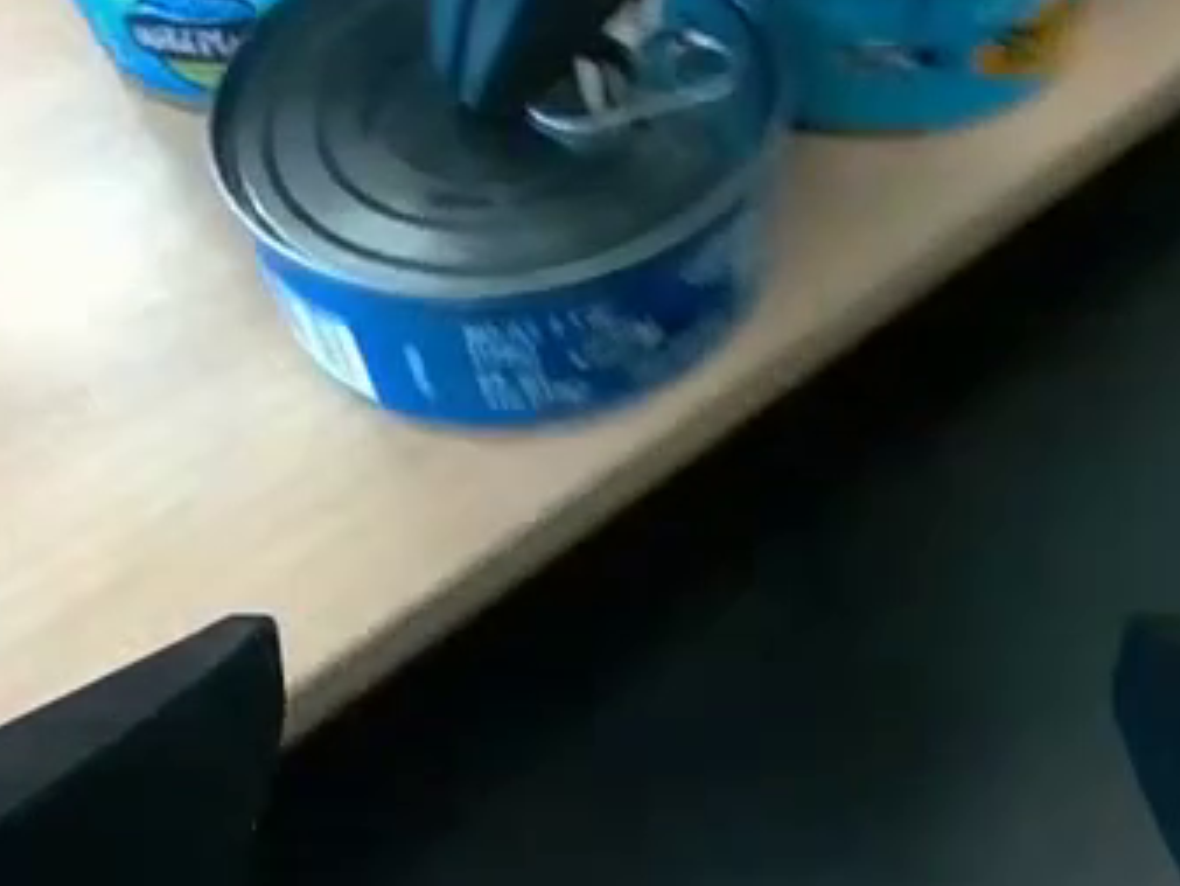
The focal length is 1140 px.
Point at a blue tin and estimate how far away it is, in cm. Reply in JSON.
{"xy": [495, 239], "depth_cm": 15.7}
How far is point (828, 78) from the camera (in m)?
0.195
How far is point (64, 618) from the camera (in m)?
0.162
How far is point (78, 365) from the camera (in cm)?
18.9
